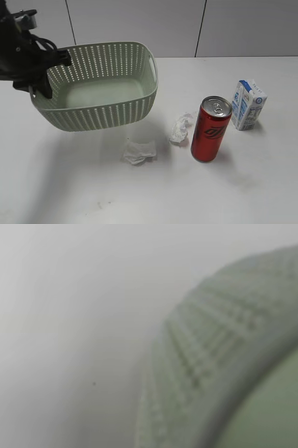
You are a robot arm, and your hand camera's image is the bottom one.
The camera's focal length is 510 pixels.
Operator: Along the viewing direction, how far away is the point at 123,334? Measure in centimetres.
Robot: 25.2 cm
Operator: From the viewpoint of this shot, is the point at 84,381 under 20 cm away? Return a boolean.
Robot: false
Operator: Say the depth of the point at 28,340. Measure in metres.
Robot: 0.244 m
